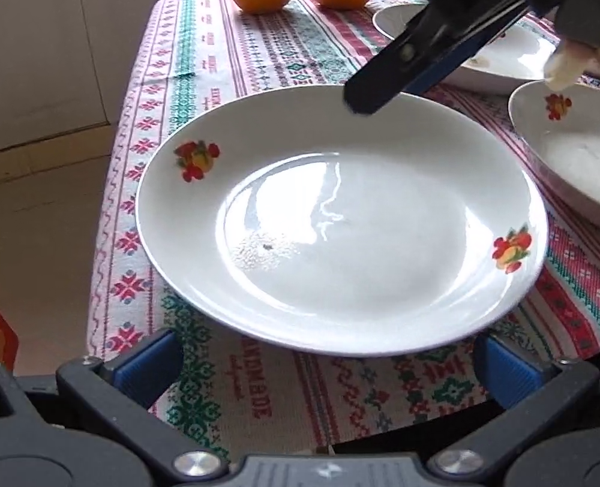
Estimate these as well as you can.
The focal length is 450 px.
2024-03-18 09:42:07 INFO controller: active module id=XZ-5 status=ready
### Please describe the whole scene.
A gripper reaches toward dishware decorated with small fruit or flower designs, set out on a table covered in a colorful patterned cloth. Another dark arm comes in from the upper right, and parts of some orange objects show at the top. Bright light reflects off the dishware, and a tiled floor is visible to the left.

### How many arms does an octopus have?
Eight

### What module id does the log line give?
The module id is XZ-5.

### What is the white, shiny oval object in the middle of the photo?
A plate

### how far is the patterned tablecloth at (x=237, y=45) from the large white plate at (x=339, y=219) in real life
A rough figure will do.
10 inches

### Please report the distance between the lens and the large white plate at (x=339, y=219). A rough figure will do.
8 inches

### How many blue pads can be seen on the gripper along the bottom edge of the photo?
Two

